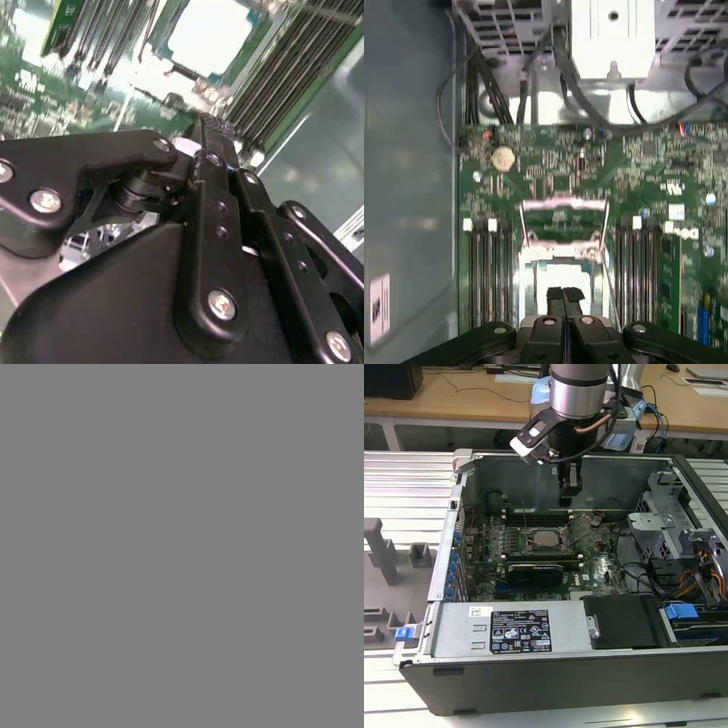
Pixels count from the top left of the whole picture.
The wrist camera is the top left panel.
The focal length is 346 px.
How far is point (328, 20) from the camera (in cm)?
22.1
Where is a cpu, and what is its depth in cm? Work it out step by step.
Position in the image: (209, 30)
Opposite edges: (181, 16), (239, 50)
Size in pixels = sqrt((239 - 181)**2 + (50 - 16)**2) = 67 px
Physical size ~ 4.3 cm
Depth = focal length * physical size / size in pixels = 346 * 4.3 / 67 = 22.2 cm
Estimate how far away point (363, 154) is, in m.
0.19
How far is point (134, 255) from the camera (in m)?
0.07
